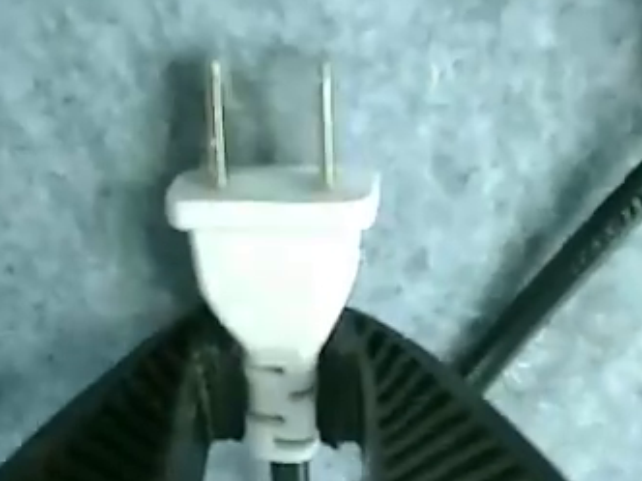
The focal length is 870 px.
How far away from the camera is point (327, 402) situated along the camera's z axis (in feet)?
0.355

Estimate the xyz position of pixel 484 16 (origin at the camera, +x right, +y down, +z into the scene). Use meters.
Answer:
(0.018, -0.024, 0.091)

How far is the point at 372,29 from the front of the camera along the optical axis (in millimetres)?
92

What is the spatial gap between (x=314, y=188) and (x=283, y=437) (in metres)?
0.034

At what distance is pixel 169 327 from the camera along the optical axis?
108 millimetres

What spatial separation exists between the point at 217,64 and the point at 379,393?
4.1cm

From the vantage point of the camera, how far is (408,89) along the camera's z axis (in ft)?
0.313

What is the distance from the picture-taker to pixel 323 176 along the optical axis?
3.80 inches

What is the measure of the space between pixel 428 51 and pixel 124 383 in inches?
1.99

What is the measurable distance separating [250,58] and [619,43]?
40 mm

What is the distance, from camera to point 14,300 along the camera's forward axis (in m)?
0.109

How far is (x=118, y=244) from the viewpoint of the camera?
0.345 feet

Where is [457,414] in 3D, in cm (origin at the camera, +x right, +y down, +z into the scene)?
(1.5, 1.9, 9.8)

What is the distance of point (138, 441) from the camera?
0.311ft

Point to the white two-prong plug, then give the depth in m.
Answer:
[273,240], 0.095 m
